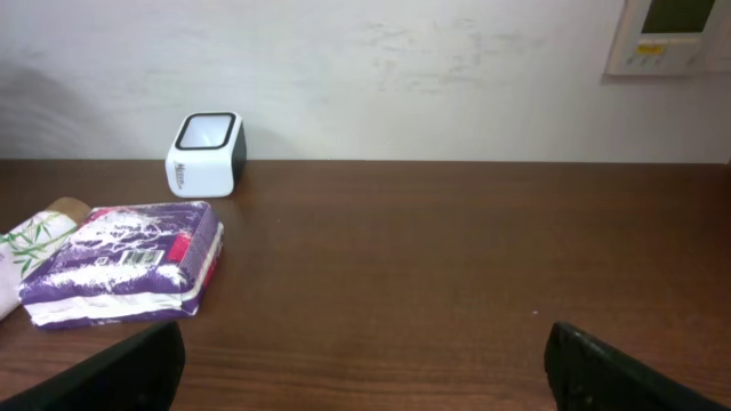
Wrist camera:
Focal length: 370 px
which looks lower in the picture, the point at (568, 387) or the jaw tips The point at (568, 387)
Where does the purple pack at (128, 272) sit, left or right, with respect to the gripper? Left
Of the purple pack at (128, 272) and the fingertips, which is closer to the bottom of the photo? The fingertips
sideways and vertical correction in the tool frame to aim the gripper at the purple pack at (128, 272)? Left 19.1 cm, down 10.3 cm
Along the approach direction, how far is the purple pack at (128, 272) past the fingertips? 17.6 cm
